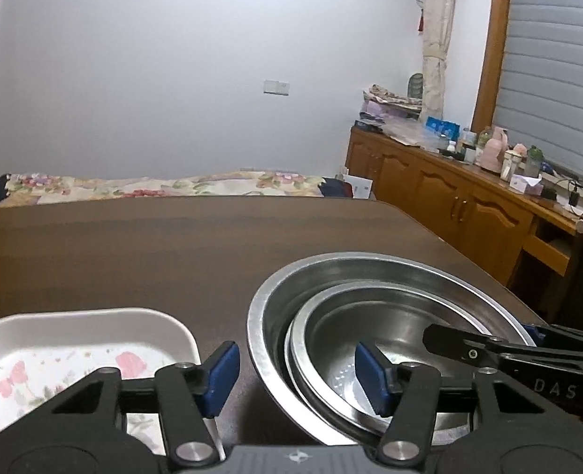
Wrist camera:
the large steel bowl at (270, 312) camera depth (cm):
17
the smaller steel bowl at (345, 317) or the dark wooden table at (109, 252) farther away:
dark wooden table
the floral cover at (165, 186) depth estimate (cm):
138
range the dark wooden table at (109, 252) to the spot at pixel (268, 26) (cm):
213
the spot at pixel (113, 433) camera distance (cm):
6
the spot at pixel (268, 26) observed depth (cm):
195
